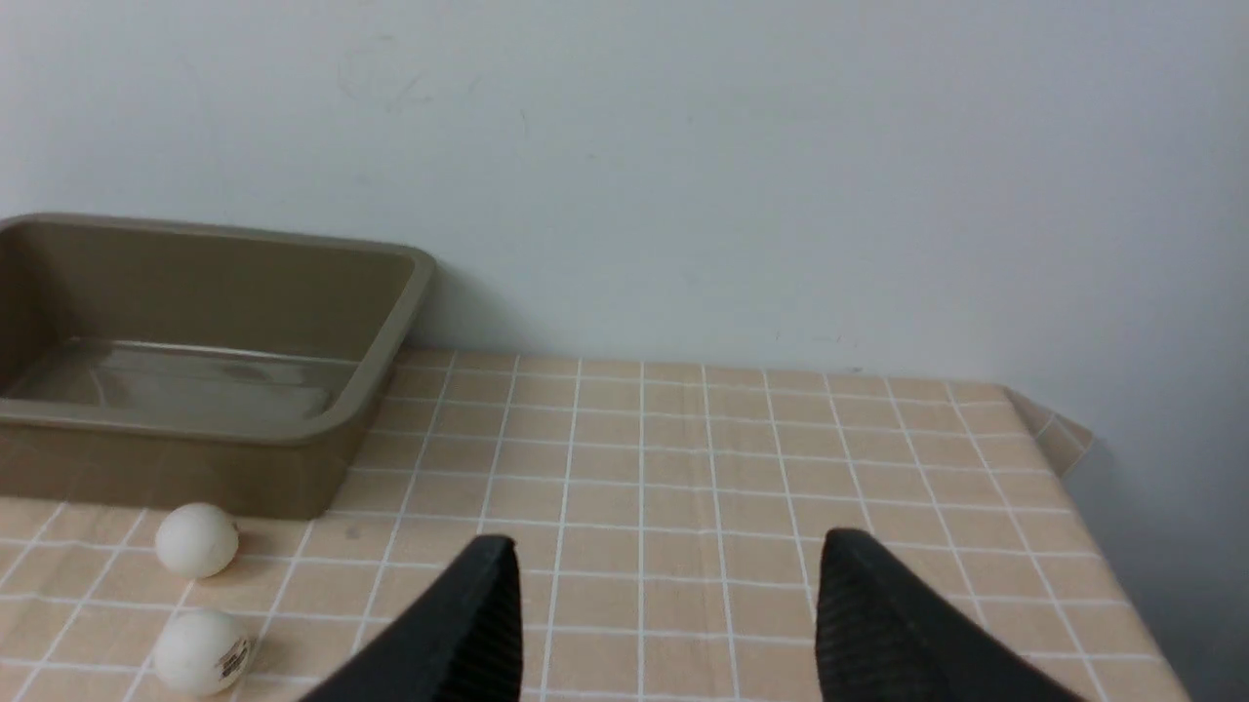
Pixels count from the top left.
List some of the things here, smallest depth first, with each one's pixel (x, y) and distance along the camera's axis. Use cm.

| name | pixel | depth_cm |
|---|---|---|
| white ball | [202, 652] | 40.5 |
| white ball | [196, 540] | 46.5 |
| brown plastic bin | [143, 363] | 64.6 |

